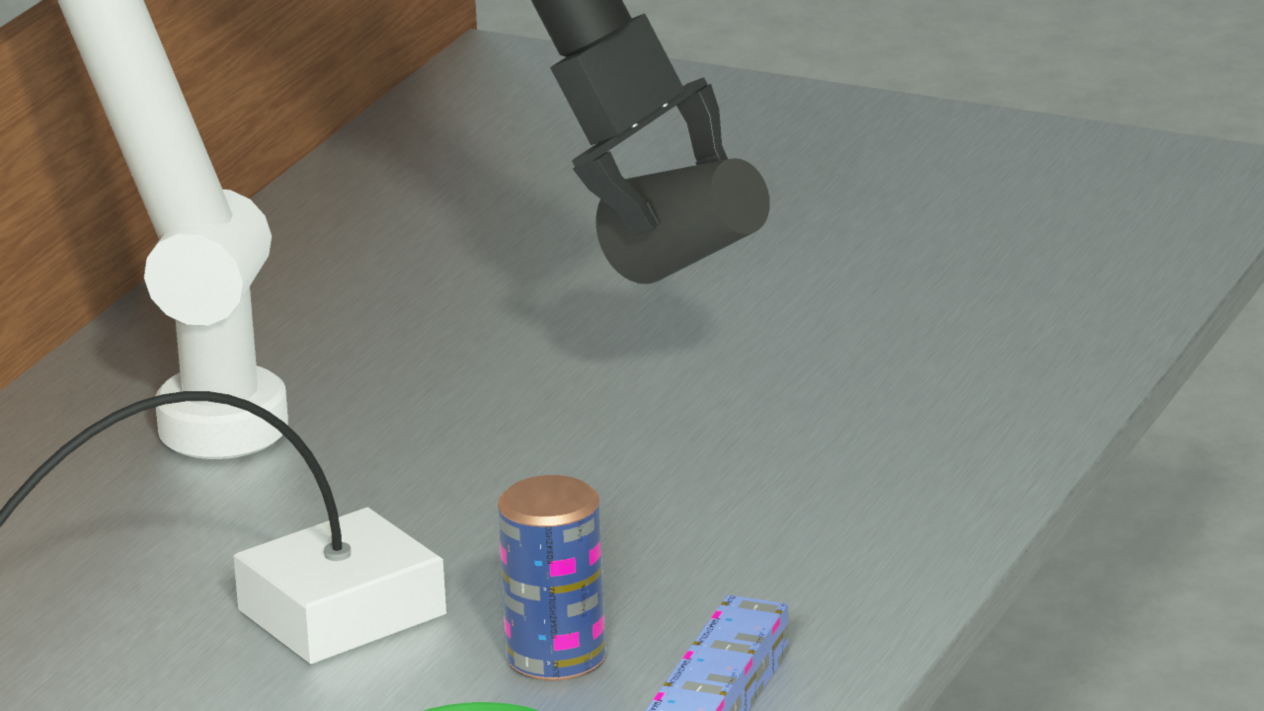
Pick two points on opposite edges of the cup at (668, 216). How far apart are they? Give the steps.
Real span: about 12.6 cm
Opposite edges: (603, 249), (757, 172)
Span in pixels = sqrt((757 - 603)^2 + (249 - 172)^2) = 172 px
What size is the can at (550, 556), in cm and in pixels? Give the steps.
Real span: about 13.4 cm
Opposite edges: (546, 475), (558, 680)
Span in pixels = sqrt((558 - 546)^2 + (680 - 475)^2) = 205 px
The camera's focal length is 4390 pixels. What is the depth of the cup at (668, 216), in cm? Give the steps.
Distance = focal length * real span / span in pixels = 4390 * 12.6 / 172 = 321.6 cm
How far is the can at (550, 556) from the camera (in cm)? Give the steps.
Distance = focal length * real span / span in pixels = 4390 * 13.4 / 205 = 287.0 cm
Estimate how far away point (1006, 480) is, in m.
3.106
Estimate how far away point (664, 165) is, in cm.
362.3
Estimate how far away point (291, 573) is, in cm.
292.8
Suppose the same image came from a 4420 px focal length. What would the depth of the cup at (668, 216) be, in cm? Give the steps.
Distance = focal length * real span / span in pixels = 4420 * 12.6 / 172 = 323.8 cm
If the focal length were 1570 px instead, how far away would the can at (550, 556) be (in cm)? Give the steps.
Distance = focal length * real span / span in pixels = 1570 * 13.4 / 205 = 102.6 cm
